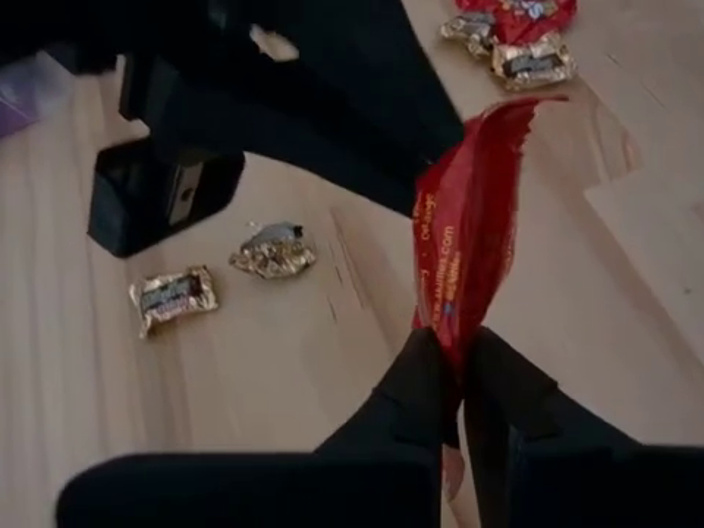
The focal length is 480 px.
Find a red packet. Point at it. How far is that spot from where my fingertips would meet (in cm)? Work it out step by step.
Where the fingertips would meet: pixel (440, 351), depth: about 11.0 cm
Red packet: pixel (449, 316), depth: about 9.4 cm
Ahead = object depth - fingertip depth = 9.4 - 11.0 = -1.6 cm
Right of the fingertips: about 0.0 cm
Down from the fingertips: about -1.0 cm
Total distance = sqrt(ahead^2 + right^2 + down^2) = sqrt((-1.6)^2 + 0.0^2 + (-1.0)^2) = 1.9 cm
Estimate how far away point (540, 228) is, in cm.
27.1
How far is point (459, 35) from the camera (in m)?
0.329
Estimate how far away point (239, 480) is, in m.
0.035
